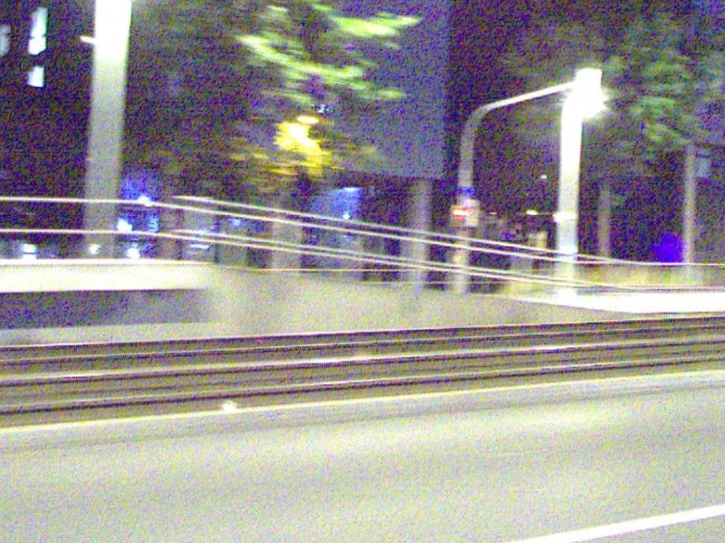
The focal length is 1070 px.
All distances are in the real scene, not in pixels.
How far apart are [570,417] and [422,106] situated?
42.1 meters

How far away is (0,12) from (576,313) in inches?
2285

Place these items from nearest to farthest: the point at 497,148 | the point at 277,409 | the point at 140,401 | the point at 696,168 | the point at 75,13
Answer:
the point at 277,409 → the point at 140,401 → the point at 75,13 → the point at 696,168 → the point at 497,148

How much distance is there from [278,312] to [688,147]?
156 feet

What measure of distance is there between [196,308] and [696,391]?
8.18 meters

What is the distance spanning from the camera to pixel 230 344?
12.9m

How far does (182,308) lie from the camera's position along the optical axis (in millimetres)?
15681

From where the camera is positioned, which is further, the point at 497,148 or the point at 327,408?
the point at 497,148

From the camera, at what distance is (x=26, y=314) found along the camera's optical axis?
14.4 meters

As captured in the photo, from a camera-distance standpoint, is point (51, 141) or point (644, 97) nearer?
point (644, 97)

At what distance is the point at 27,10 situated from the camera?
63045 millimetres

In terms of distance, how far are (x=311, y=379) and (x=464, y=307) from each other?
955cm

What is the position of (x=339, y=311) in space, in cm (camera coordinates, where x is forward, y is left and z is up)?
(1719, 39, -61)

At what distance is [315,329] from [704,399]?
7.07 m

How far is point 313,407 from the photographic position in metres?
8.12

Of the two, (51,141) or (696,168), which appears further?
(696,168)

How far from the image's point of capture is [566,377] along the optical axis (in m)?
9.68

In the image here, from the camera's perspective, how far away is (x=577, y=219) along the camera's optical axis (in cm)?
6580

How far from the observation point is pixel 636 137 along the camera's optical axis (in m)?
38.3

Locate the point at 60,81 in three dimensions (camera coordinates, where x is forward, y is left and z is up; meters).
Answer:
(55.46, 16.06, 9.62)

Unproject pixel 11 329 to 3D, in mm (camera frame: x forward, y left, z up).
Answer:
(14257, 4759, -752)

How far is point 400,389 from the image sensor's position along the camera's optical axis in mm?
8625

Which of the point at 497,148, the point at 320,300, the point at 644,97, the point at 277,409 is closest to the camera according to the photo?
the point at 277,409
